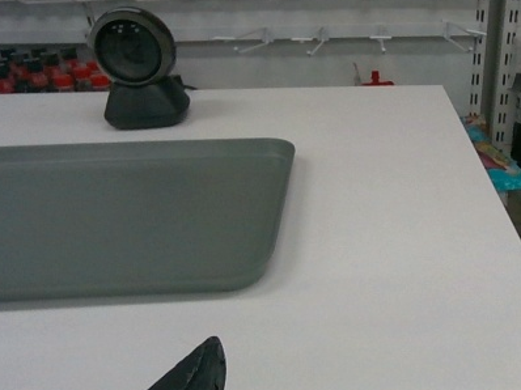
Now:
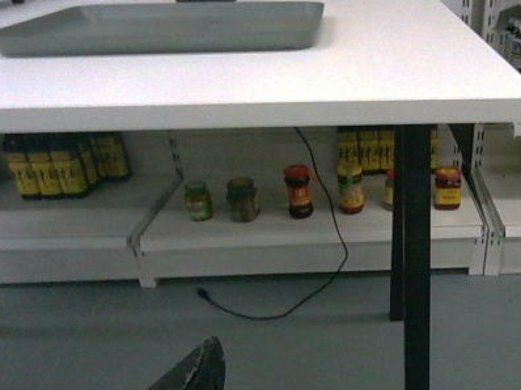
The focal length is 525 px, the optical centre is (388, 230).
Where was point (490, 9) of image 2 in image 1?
[505, 67]
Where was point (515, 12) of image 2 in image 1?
out of view
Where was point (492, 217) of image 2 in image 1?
hidden
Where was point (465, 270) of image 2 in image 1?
hidden
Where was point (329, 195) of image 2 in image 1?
hidden
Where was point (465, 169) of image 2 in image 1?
hidden
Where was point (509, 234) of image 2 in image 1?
out of view
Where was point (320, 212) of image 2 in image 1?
hidden
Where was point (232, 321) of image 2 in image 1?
out of view
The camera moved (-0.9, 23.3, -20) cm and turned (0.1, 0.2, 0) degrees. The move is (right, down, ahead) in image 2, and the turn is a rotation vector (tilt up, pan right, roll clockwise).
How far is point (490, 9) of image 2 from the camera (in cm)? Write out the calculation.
Same point in image 1: (505, 67)
Lens distortion: small
Without the rotation = (505, 67) rotated by (-0.1, -0.2, 0) degrees = (503, 68)
Shift in y = 68 − 9 = 59 px
Pixels from centre = 68 − 230 = -162 px
Depth = (focal length × move down − pixels from centre × move ahead) / shift = (525 × 23.3 − (-162) × (-20)) / 59 = (12232.5 − 3240) / 59 = 8992.5 / 59 = 152.4 cm
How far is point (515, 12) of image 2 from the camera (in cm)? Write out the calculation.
Same point in image 1: out of view, so can't triangulate
Depth ≈ 144.4 cm
